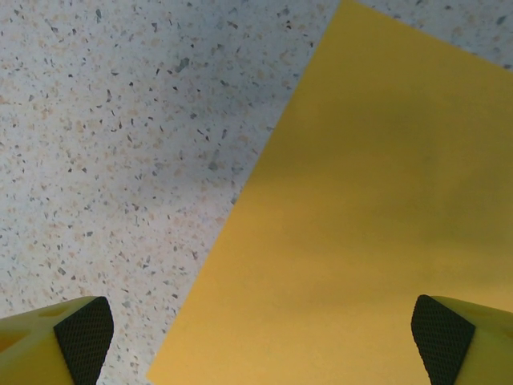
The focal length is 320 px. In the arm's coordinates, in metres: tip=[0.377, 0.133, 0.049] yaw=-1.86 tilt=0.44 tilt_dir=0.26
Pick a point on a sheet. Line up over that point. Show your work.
Sheet: pixel (377, 216)
Where the gripper would land: (284, 270)
Gap right in the picture ≈ 0.036 m
Gap up in the picture ≈ 0.024 m
Picture right, in the arm's axes = (cos(yaw), sin(yaw)) = (cos(-1.86), sin(-1.86)) = (-0.285, -0.958)
Picture up, in the arm's axes = (-sin(yaw), cos(yaw)) = (0.958, -0.285)
Move = gap right × picture right + gap up × picture up = 0.036 × (-0.285, -0.958) + 0.024 × (0.958, -0.285) = (0.013, -0.041) m
Goal = tip + move = (0.377, 0.133) + (0.013, -0.041) = (0.390, 0.092) m
Length of the move = √(0.013² + (-0.041)²) = 0.043 m
Already lined up (within 0.02 m)? 0.043 ≥ 0.02, so no
